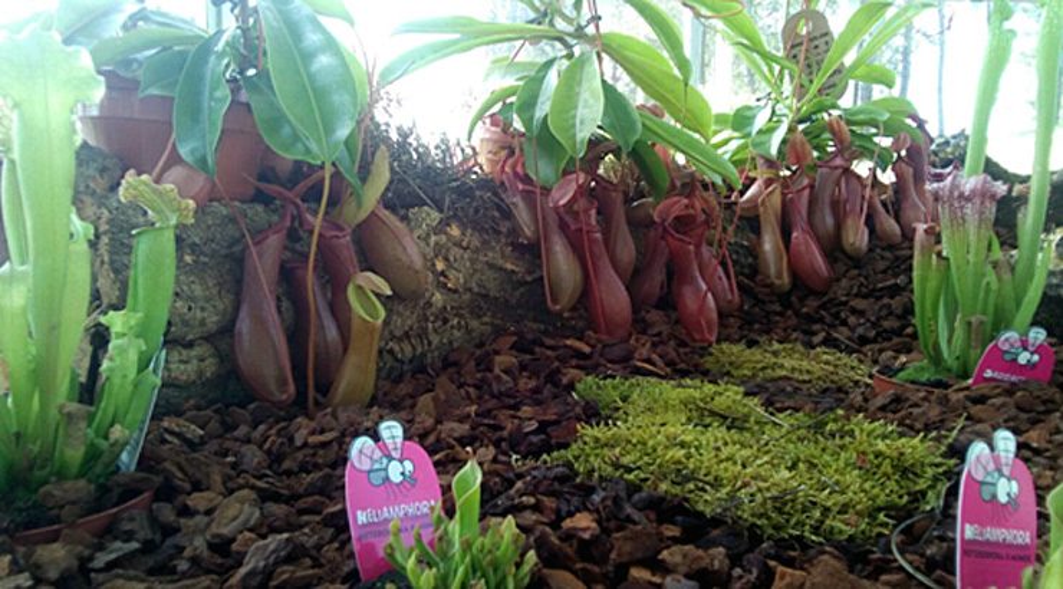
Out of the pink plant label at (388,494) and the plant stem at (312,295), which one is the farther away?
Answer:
It would be the plant stem.
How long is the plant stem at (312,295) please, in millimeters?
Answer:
Somewhere around 198 mm.
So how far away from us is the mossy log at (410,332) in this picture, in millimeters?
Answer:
811 mm from the camera.
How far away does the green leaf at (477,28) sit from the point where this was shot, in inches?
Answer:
34.3 in or so.
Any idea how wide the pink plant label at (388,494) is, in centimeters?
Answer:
Best guess: 4.8 cm.
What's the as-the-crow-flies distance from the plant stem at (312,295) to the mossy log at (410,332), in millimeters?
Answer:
Close to 153 mm.
